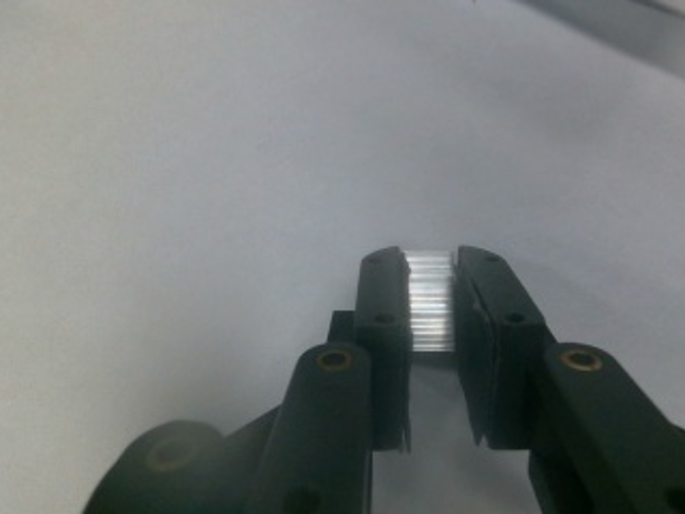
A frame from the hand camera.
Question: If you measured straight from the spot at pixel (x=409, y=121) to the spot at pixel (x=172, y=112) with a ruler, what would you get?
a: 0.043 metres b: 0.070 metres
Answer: b

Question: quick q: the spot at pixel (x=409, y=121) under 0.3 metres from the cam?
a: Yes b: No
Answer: a

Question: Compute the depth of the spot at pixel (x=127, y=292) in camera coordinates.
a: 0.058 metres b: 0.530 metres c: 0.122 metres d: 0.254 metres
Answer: c

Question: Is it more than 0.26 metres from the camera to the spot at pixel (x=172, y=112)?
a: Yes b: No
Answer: b

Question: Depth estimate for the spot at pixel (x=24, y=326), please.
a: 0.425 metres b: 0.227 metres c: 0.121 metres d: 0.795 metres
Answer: c

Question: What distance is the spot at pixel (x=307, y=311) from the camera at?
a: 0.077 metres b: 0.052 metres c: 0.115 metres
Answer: c

